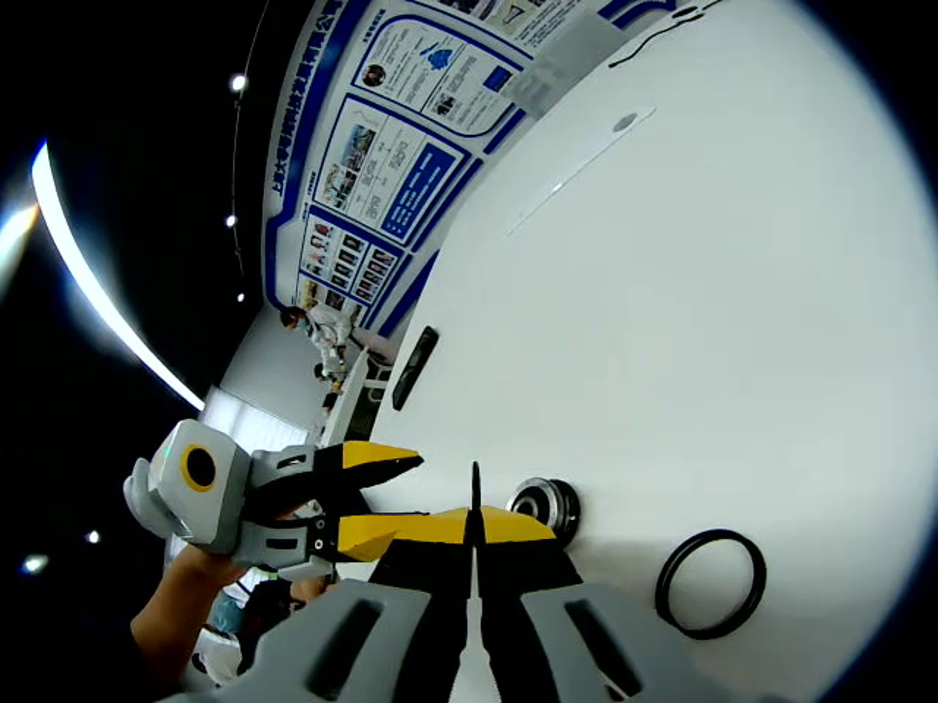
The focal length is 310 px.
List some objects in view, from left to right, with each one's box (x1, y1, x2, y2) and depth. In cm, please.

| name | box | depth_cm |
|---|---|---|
| blue white poster | [300, 215, 362, 291] | 291.9 |
| blue white poster | [314, 98, 463, 240] | 204.2 |
| round metal bearing | [506, 477, 580, 548] | 13.9 |
| black rubber ring | [551, 479, 580, 548] | 13.5 |

